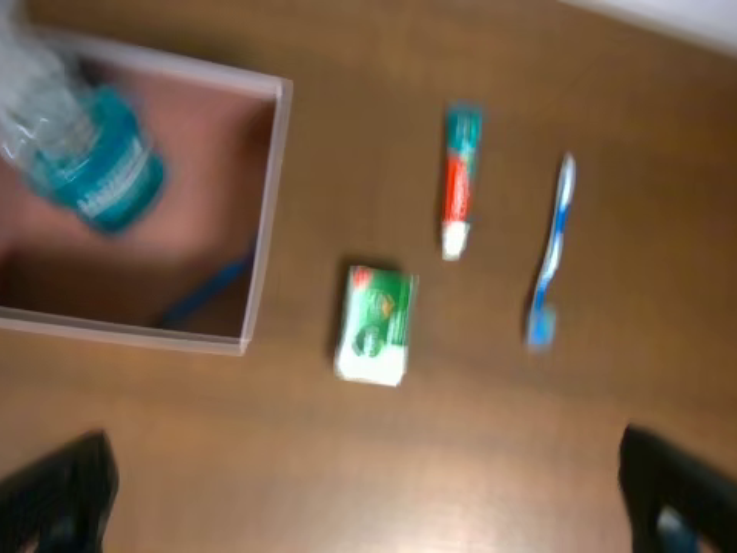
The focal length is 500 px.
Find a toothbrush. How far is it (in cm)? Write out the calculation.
Location: (541, 320)
Edge pixels: (538, 347), (563, 158)
Size in the image = sqrt((563 - 538)**2 + (347 - 158)**2) = 191 px
True size ~ 19.2 cm
Distance = focal length * true size / size in the image = 500 * 19.2 / 191 = 50.3 cm
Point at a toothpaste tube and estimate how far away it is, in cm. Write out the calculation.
Location: (462, 114)
Edge pixels: (456, 259), (465, 104)
Size in the image = sqrt((465 - 456)**2 + (259 - 104)**2) = 155 px
True size ~ 15.6 cm
Distance = focal length * true size / size in the image = 500 * 15.6 / 155 = 50.3 cm
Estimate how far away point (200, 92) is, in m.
0.380
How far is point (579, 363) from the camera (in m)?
0.484
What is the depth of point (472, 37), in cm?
50.5
